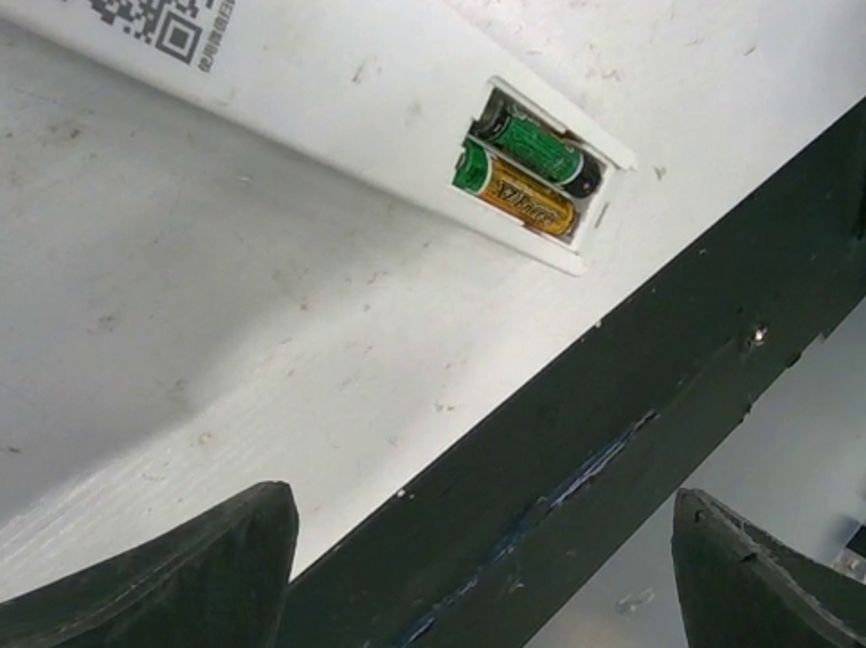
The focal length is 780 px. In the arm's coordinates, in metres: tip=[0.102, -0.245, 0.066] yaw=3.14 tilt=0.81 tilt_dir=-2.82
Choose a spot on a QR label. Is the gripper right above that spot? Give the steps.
QR label: at (166, 6)
Going straight down, the gripper lands at: (310, 373)
Gap right in the picture ≈ -0.022 m
Gap up in the picture ≈ 0.084 m
Picture right, in the arm's axes = (cos(yaw), sin(yaw)) = (cos(3.14), sin(3.14)) = (-1.000, 0.002)
Picture up, in the arm's axes = (-sin(yaw), cos(yaw)) = (-0.002, -1.000)
Move = gap right × picture right + gap up × picture up = -0.022 × (-1.000, 0.002) + 0.084 × (-0.002, -1.000) = (0.022, -0.084) m
Target = tip + move = (0.102, -0.245) + (0.022, -0.084) = (0.124, -0.329) m
Length of the move = √(0.022² + (-0.084)²) = 0.087 m
Lined up (within 0.02 m)? 0.087 ≥ 0.02, so no
